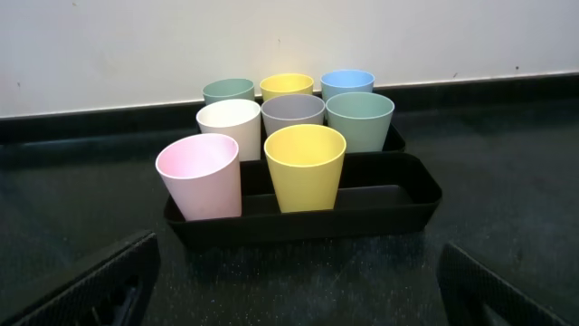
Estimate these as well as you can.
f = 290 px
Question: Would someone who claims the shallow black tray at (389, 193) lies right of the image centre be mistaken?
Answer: no

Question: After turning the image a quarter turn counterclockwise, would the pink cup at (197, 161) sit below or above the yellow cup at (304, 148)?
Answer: below

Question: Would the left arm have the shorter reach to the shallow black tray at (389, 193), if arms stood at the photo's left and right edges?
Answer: no

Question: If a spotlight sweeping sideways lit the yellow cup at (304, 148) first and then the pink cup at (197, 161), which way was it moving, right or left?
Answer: left

